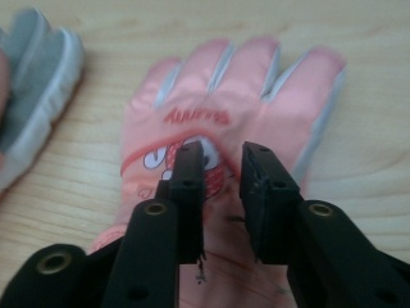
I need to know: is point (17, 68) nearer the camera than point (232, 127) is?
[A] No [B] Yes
A
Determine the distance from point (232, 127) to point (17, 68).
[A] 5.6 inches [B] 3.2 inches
A
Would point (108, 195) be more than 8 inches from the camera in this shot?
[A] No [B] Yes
A
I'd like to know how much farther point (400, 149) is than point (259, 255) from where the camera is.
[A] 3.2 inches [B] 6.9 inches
A
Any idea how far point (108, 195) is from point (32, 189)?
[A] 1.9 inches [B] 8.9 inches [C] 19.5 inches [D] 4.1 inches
A
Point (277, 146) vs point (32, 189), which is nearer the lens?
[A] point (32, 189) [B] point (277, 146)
B
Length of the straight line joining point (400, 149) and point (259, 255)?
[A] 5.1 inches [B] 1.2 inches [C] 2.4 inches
A
